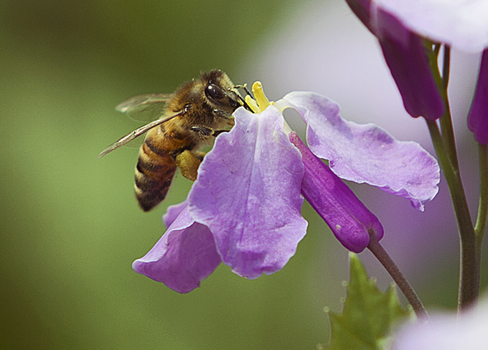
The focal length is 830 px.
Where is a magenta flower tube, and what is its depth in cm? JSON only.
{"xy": [337, 202], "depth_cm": 6.7}
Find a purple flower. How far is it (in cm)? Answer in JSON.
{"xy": [272, 188], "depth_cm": 6.5}
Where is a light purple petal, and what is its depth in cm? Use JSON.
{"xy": [252, 194], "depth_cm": 6.4}
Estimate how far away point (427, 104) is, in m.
0.07
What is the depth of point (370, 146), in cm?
6.9
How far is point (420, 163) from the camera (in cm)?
6.8
